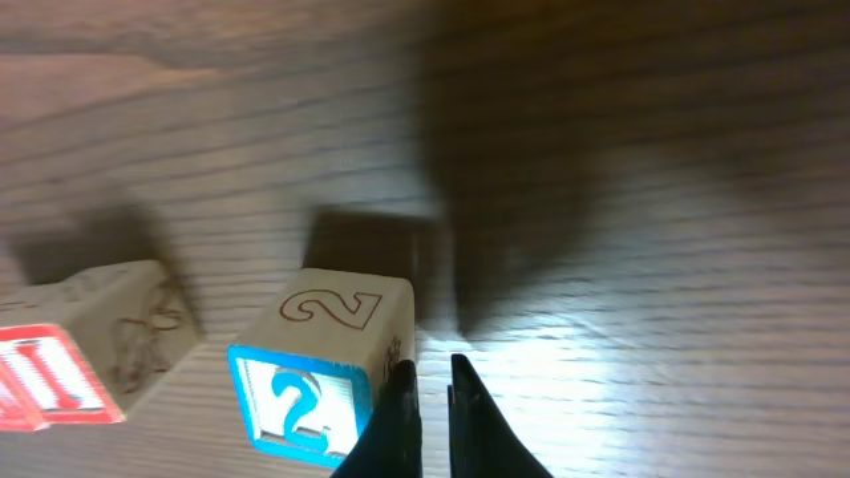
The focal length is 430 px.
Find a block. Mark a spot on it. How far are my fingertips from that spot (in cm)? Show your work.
Where the fingertips would meet: at (419, 395), depth ≈ 9.5 cm
Block: at (314, 356), depth ≈ 7.8 cm
Ahead = object depth − fingertip depth = 7.8 − 9.5 = -1.7 cm
Right of the fingertips ≈ -1.9 cm
Down from the fingertips ≈ -1.3 cm
Total distance = √(ahead² + right² + down²) = √((-1.7)² + (-1.9)² + (-1.3)²) = 2.9 cm
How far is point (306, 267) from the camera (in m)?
0.11
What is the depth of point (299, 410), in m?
0.08
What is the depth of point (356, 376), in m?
0.08
